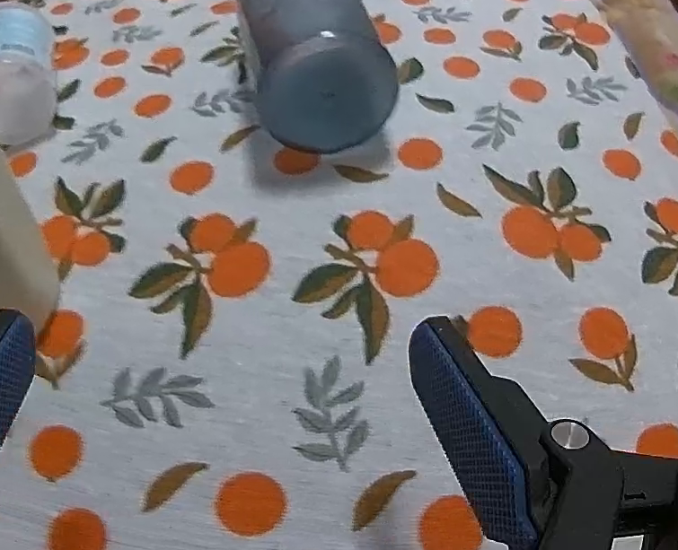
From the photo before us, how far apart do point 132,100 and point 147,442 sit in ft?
0.645

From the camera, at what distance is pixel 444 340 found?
0.362ft

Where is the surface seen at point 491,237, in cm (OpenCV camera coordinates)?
(6.1, -1.3, 21.6)

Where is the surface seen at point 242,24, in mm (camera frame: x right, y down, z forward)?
(-45, -123, 248)

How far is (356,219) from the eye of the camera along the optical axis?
224mm

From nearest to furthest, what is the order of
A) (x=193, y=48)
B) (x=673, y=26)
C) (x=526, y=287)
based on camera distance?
(x=526, y=287) → (x=193, y=48) → (x=673, y=26)

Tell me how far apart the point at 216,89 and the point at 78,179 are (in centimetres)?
9.1

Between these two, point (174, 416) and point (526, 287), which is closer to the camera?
point (174, 416)

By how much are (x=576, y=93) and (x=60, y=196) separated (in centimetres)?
27.0

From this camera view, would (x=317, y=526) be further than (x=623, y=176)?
No

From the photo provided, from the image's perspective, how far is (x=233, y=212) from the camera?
0.229m

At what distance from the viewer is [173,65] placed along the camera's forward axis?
299mm

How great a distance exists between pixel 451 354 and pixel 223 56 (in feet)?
0.847

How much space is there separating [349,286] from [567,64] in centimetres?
19.0

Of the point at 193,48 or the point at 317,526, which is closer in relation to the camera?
the point at 317,526

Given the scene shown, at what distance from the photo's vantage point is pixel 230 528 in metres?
0.155

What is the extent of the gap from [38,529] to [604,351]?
20.0cm

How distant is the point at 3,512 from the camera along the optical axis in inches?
5.92

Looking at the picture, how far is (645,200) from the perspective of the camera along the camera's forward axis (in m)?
0.220

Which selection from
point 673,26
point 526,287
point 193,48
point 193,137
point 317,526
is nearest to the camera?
point 317,526

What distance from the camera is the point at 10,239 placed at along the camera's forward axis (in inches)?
6.38

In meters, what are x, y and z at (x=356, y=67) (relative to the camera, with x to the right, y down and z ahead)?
(0.009, -0.082, 0.210)

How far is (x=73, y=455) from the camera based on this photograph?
16.6cm
